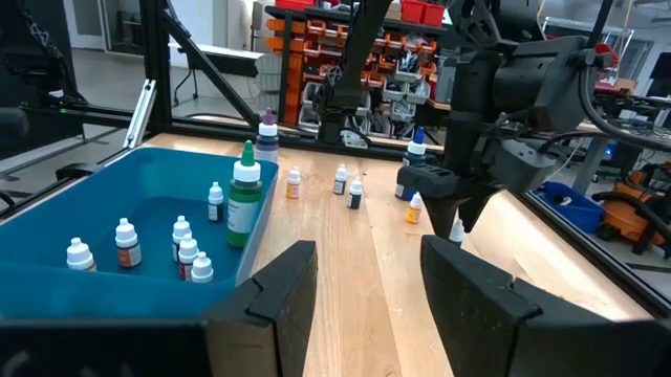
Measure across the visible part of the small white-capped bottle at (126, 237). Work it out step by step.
Real size ~ 4.9 cm
Opposite edges: (124, 217), (131, 267)
Size in pixels = sqrt((131 - 124)**2 + (267 - 217)**2) = 50 px
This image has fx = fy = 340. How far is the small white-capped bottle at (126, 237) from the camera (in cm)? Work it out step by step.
Distance = focal length * real size / size in pixels = 340 * 4.9 / 50 = 33.3 cm
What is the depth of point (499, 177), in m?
0.331
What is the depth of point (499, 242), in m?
0.470
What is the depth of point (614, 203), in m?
2.381
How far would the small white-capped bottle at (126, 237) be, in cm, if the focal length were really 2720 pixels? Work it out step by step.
Distance = focal length * real size / size in pixels = 2720 * 4.9 / 50 = 266.6 cm
